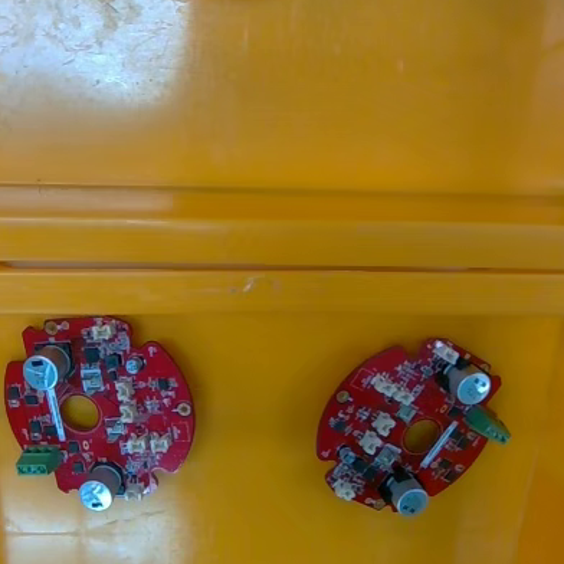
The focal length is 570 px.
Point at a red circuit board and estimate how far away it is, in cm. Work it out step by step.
Pixel: (415, 389)
Endpoints: (336, 493), (474, 356)
Size in pixels = √((474 − 336)² + (493 − 356)²) = 194 px
True size ≈ 9.2 cm
Distance from the camera = focal length × true size ÷ size in pixels = 570 × 9.2 ÷ 194 = 27.0 cm
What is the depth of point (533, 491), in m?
0.293
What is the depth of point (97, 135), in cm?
23.3
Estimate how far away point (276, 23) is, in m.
0.221
